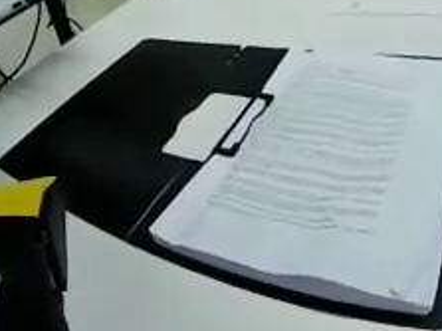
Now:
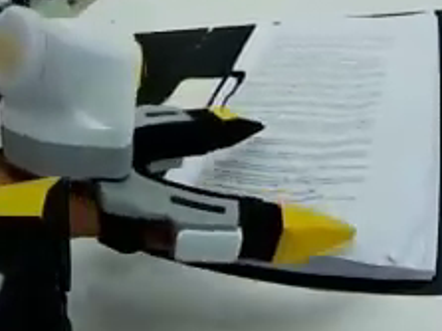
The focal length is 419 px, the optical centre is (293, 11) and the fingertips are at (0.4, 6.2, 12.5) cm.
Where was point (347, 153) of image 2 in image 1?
[365, 188]
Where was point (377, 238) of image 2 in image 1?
[383, 271]
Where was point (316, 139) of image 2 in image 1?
[335, 171]
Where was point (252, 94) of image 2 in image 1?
[279, 118]
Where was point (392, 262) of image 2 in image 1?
[394, 294]
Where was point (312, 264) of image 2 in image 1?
[319, 288]
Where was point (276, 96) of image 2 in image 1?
[301, 123]
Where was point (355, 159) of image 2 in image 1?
[372, 194]
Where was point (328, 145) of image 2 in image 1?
[346, 178]
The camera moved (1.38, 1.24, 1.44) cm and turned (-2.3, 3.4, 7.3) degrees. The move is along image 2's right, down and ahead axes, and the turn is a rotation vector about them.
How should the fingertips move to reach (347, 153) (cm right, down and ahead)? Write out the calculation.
In image 1: (365, 188)
Lens distortion: too large to triangulate
Depth ≈ 29.5 cm
Right of the camera ≈ 4.0 cm
Down from the camera ≈ 10.4 cm
From the fingertips = (right, down, depth) - fingertips = (4.0, 10.4, 29.5) - (0.4, 6.2, 12.5) = (3.6, 4.2, 17.0) cm
Between the fingers? no
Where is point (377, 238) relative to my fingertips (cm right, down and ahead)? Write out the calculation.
In image 1: (383, 271)
Lens distortion: too large to triangulate
Depth ≈ 22.4 cm
Right of the camera ≈ 5.1 cm
Down from the camera ≈ 13.8 cm
From the fingertips = (right, down, depth) - fingertips = (5.1, 13.8, 22.4) - (0.4, 6.2, 12.5) = (4.7, 7.6, 9.9) cm
Between the fingers? no
